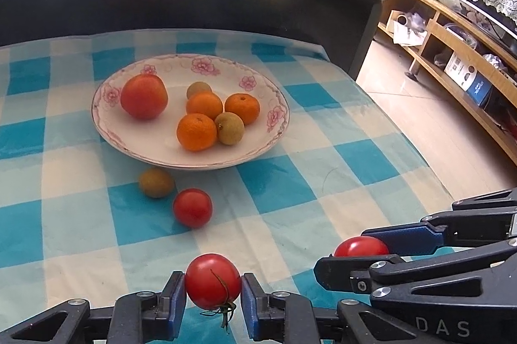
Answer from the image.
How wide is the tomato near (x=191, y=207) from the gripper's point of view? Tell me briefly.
Somewhere near 1.1 in.
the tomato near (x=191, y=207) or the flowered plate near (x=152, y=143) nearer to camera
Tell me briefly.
the tomato
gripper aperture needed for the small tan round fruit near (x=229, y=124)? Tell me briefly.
About 0.9 in, judging by the image.
